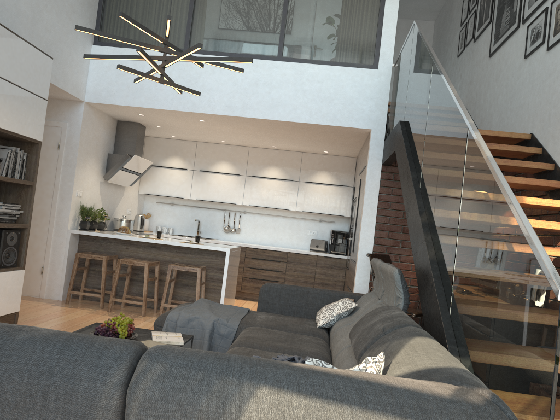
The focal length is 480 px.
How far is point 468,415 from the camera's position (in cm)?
125

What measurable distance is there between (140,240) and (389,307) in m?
3.71

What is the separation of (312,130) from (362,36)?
124 centimetres

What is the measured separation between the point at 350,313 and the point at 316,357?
0.98 metres

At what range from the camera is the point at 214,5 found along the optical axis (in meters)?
5.85

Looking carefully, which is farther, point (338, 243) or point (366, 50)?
point (338, 243)

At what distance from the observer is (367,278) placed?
550cm

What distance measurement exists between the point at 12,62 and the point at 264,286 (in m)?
2.80

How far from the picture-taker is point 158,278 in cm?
570

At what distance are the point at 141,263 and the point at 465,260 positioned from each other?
4.03 m

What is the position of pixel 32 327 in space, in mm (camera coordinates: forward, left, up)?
(1458, 744, -353)

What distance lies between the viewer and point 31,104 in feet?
14.0

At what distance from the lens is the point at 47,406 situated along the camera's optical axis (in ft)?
4.25

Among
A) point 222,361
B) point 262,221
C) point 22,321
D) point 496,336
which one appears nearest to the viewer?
point 222,361

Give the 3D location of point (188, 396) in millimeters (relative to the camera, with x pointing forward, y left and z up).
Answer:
(1281, 241, -493)

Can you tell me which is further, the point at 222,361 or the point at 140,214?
the point at 140,214

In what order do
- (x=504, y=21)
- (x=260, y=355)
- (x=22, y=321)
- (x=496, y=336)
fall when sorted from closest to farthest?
(x=496, y=336), (x=260, y=355), (x=22, y=321), (x=504, y=21)

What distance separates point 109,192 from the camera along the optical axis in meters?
6.83

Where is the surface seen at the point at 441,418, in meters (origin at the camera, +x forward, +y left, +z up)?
(1.25, -0.42, -0.54)

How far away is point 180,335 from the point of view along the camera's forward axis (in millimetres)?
3213

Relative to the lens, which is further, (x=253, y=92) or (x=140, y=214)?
(x=140, y=214)

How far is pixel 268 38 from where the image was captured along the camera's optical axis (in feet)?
18.9

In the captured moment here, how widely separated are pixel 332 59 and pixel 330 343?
11.2 ft
